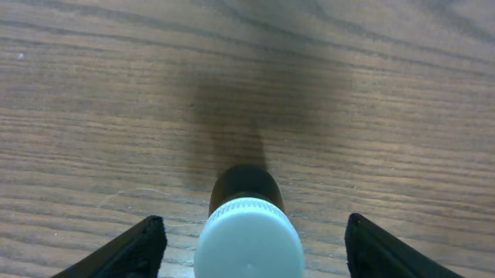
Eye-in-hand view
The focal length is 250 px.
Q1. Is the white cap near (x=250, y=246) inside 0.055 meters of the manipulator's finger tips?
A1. yes

